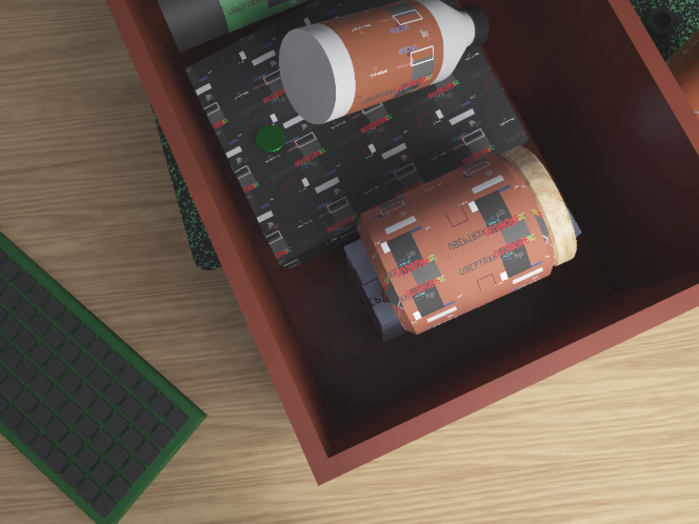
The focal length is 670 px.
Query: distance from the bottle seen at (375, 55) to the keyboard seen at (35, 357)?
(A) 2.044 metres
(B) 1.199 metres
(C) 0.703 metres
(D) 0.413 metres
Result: D
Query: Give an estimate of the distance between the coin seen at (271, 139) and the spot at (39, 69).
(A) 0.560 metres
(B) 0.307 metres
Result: B
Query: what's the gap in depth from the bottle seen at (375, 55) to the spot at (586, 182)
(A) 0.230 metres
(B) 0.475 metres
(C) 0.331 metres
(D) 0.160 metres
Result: D
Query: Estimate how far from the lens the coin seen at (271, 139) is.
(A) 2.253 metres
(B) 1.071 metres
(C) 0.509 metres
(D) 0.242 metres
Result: C
